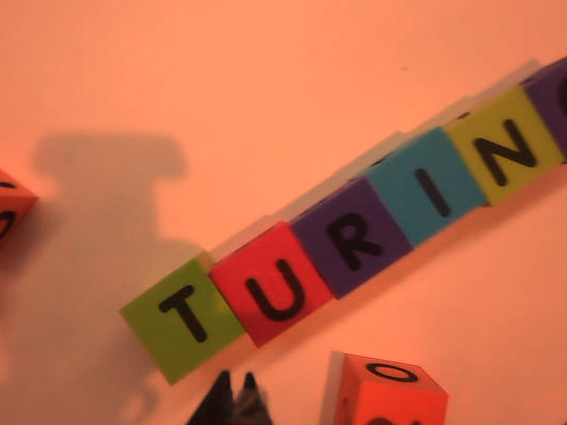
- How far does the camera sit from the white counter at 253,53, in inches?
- about 12.0 inches
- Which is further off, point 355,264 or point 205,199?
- point 205,199
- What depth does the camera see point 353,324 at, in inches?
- about 12.4 inches
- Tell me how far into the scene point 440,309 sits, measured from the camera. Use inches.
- about 12.5 inches
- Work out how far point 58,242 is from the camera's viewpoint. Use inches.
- about 11.9 inches
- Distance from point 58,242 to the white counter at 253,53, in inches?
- about 6.8 inches
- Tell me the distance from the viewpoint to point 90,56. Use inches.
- about 11.8 inches
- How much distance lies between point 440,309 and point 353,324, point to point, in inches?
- about 2.3 inches
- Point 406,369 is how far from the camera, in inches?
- about 12.0 inches
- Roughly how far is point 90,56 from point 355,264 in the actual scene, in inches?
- about 8.2 inches
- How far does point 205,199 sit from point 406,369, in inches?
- about 6.5 inches
